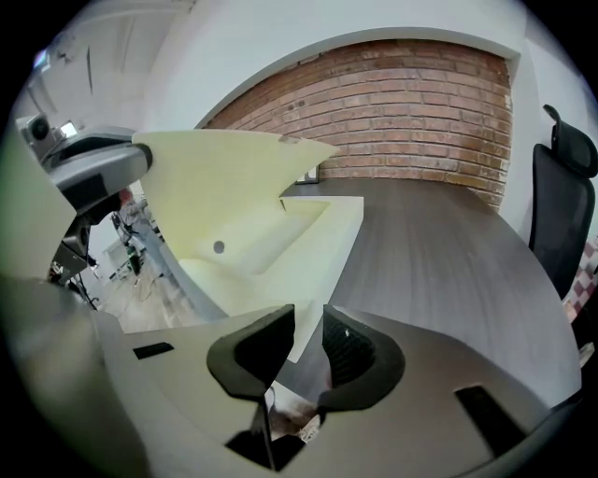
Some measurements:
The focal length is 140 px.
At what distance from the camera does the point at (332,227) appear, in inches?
About 8.2 inches from the camera.
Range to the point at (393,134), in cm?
I'd estimate 48.8 centimeters.
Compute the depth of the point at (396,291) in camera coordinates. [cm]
It's roughly 15.9 centimeters from the lens.
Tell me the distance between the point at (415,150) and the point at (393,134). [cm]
12.1 centimeters
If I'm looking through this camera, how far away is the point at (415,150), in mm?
Its depth is about 477 millimeters.
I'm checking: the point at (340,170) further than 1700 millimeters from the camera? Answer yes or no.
no
